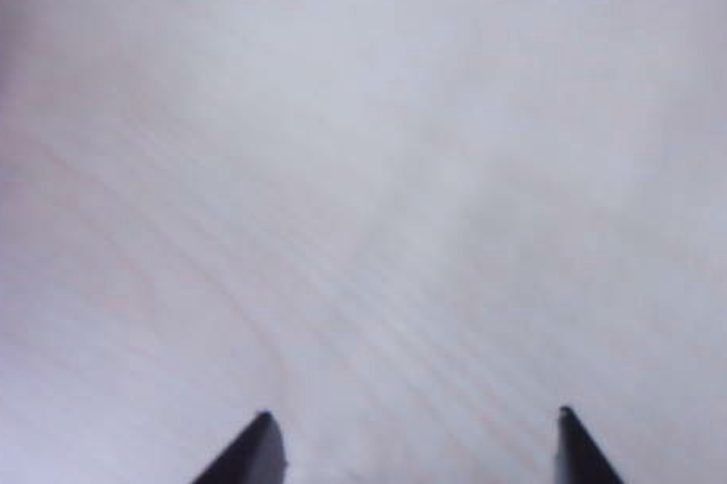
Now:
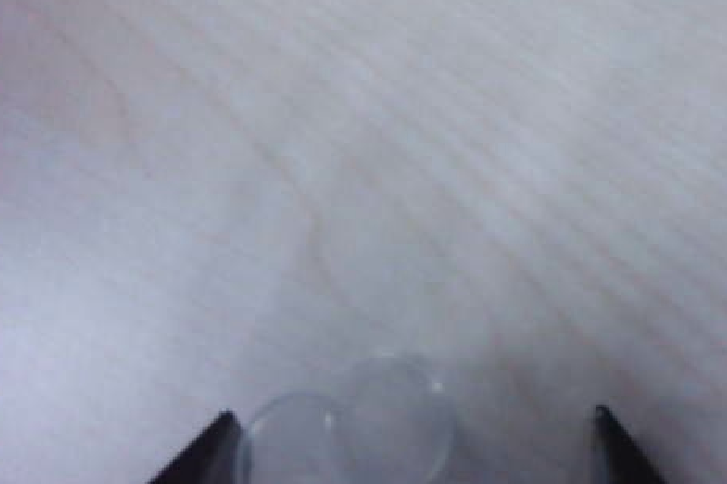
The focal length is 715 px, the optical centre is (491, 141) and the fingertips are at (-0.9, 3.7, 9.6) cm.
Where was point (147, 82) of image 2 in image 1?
[169, 271]
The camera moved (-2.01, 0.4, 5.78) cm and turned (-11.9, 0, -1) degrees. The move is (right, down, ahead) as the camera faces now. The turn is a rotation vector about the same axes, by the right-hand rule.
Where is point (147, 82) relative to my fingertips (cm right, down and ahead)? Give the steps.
Match in image 1: (169, 271)
Lens distortion: small, but the parallax is too slight for a reliable depth
Depth: about 14.2 cm
Right of the camera = (x - centre x) * depth / focal length = (147 - 491) * 14.2 / 715 = -6.8 cm
Down from the camera = (y - centre y) * depth / focal length = (82 - 141) * 14.2 / 715 = -1.2 cm
From the fingertips = (right, down, depth) - fingertips = (-6.8, -1.2, 14.2) - (-0.9, 3.7, 9.6) = (-5.9, -4.9, 4.6) cm
Between the fingers? no
